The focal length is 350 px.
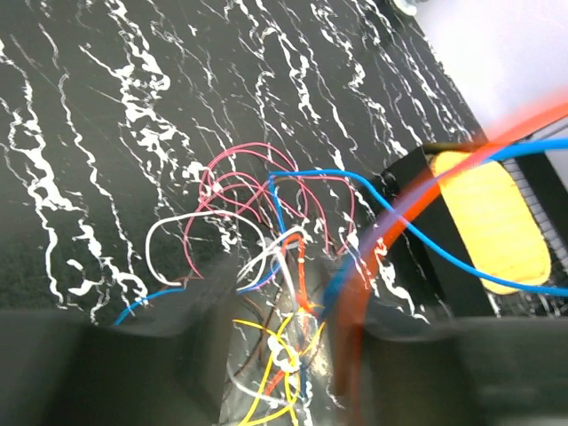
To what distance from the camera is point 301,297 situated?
0.36m

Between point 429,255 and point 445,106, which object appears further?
point 445,106

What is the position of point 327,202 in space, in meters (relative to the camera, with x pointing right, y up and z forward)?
(0.052, 0.016, 0.421)

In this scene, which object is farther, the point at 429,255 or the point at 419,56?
the point at 419,56

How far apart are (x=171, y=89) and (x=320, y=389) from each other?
1.149 ft

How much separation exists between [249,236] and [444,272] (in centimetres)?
23.9

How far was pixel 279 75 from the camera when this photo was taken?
0.47 metres

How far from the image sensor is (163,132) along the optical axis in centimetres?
35.7

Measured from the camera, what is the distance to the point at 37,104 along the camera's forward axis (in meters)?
0.31

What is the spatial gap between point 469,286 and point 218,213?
29.2 centimetres

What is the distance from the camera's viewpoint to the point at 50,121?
1.020 ft

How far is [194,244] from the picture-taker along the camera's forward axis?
32.9 centimetres

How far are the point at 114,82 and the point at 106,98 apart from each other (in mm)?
23

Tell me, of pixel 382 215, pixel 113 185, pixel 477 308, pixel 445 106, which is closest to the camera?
pixel 113 185

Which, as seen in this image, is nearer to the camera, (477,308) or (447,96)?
(477,308)

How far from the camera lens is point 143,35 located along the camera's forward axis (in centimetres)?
39.1

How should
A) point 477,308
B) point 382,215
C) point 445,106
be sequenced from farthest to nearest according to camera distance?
point 445,106
point 382,215
point 477,308

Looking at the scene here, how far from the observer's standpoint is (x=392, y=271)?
0.43 metres

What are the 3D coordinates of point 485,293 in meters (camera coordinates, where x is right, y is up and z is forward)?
(0.220, -0.085, 0.376)

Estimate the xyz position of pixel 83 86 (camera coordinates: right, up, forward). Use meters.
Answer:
(-0.198, 0.128, 0.337)

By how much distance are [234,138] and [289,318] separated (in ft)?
0.67

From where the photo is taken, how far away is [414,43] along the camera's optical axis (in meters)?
0.67

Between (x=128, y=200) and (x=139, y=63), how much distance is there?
164mm
